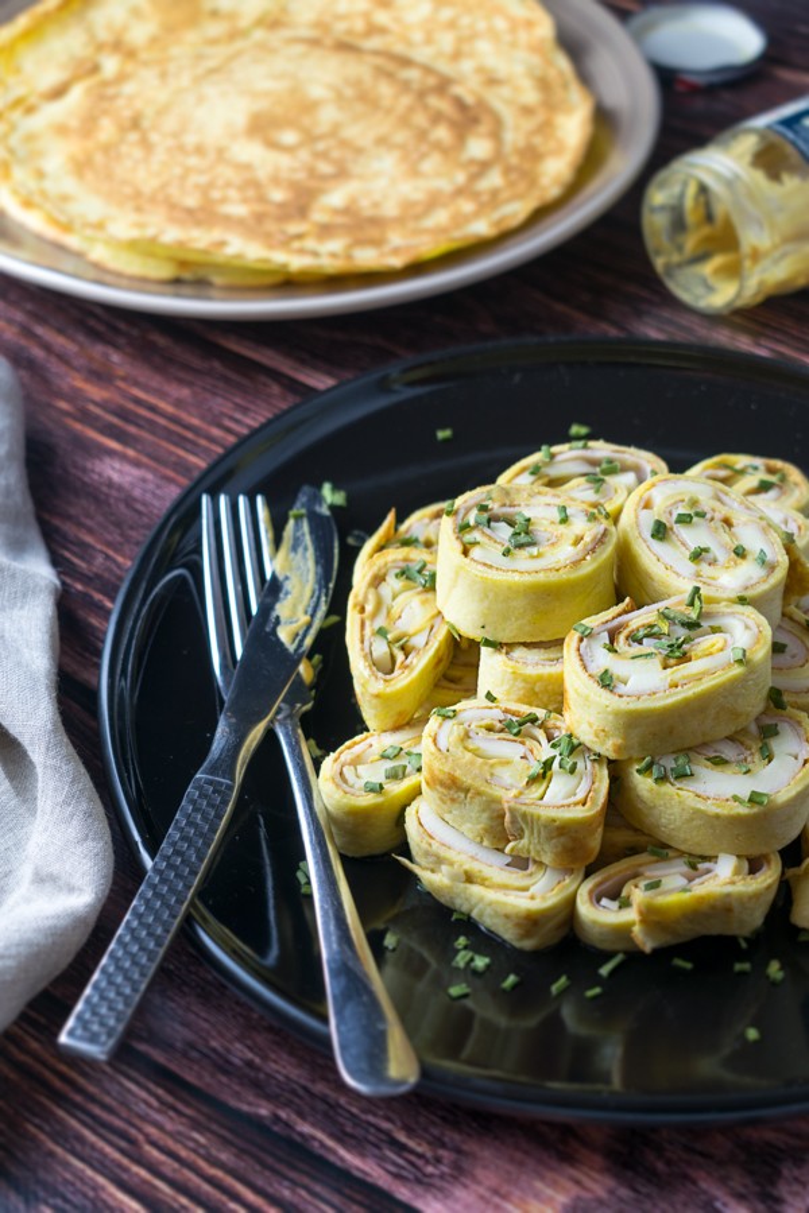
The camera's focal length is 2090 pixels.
<question>Give the true size of the pinwheel roll at (x=673, y=899) along its longest axis. Answer in meters. Roughly is fine. Just the number.</question>
<answer>0.05</answer>
<question>In this picture, how far from the camera is the fork, in meters? Roughly is fine. Just the number.</question>
<answer>0.51</answer>
<question>Distance between the crepe at (x=666, y=675) and the fork at (x=331, y=891) please
Answer in meters. Roughly is fine. Just the number.</question>
<answer>0.10</answer>
<question>Guess the length of the crepe at (x=666, y=675). Answer in meters. Roughly is fine. Just the number.</question>
<answer>0.05</answer>
